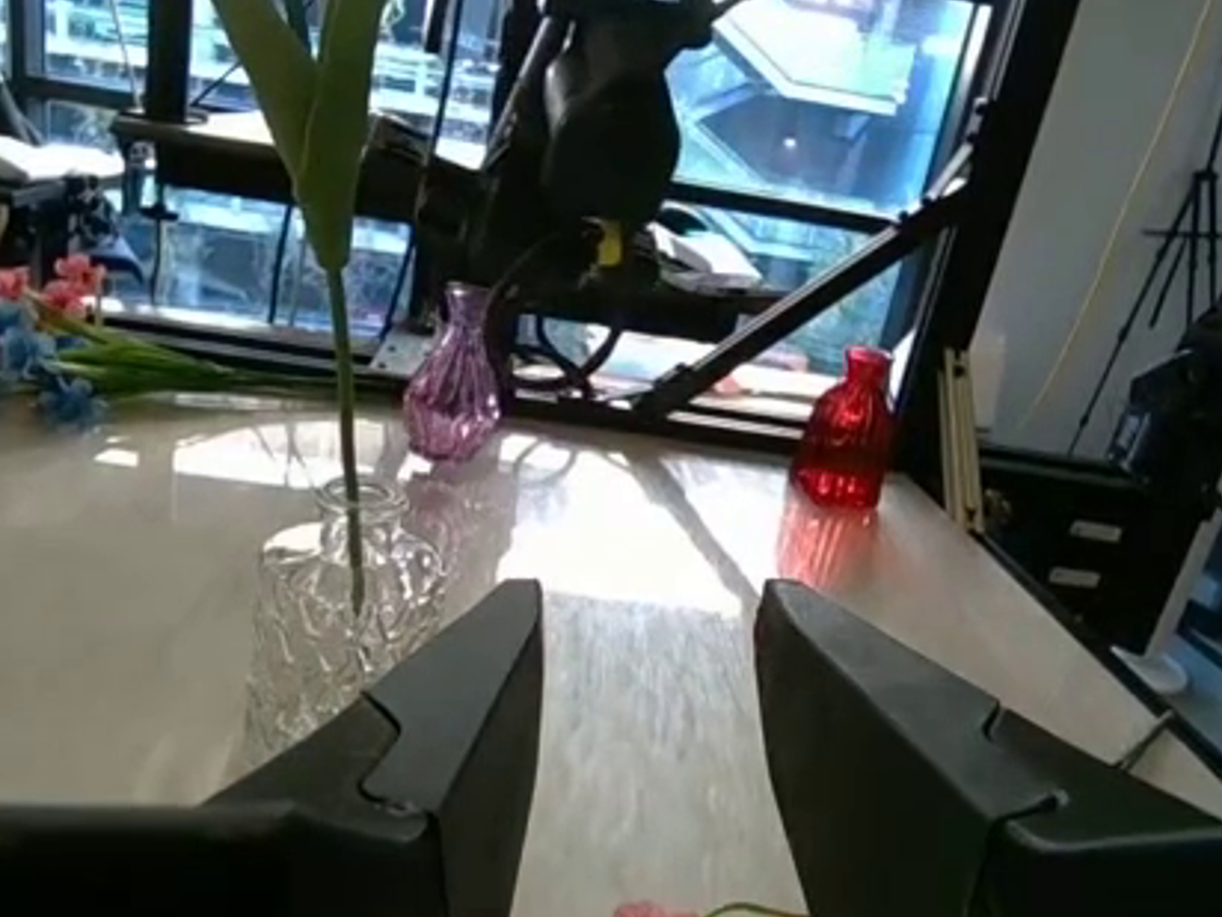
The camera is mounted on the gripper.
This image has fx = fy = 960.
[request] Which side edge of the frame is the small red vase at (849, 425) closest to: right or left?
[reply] right
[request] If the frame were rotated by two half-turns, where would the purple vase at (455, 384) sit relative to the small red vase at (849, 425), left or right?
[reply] left
